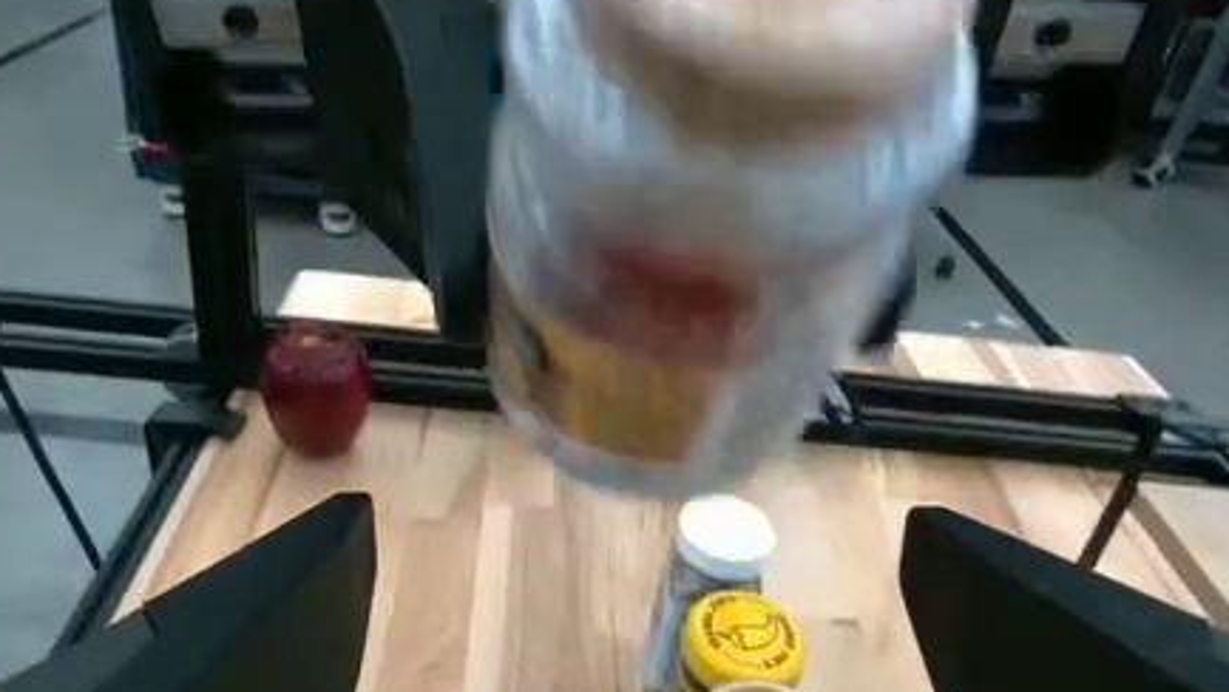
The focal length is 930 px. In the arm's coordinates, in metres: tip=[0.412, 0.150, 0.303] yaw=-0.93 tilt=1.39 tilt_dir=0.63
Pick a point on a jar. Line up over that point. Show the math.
Jar: pixel (739, 180)
Going straight down, the gripper lands at: (646, 538)
Offset right in the picture ≈ -0.001 m
Offset up in the picture ≈ -0.019 m, ignoring height (the point only appears above the landing spot because of the viewpoint)
Picture right, in the arm's axes = (cos(yaw), sin(yaw)) = (cos(-0.93), sin(-0.93)) = (0.598, -0.802)
Picture up, in the arm's axes = (-sin(yaw), cos(yaw)) = (0.802, 0.598)
Move = offset right · picture right + offset up · picture up = -0.001 · (0.598, -0.802) + (-0.019) · (0.802, 0.598) = (-0.016, -0.011) m
Target = tip + move = (0.412, 0.150) + (-0.016, -0.011) = (0.396, 0.139) m
Length of the move = √((-0.016)² + (-0.011)²) = 0.019 m
Lined up to begin with (within 0.02 m)? 0.019 < 0.02, so yes
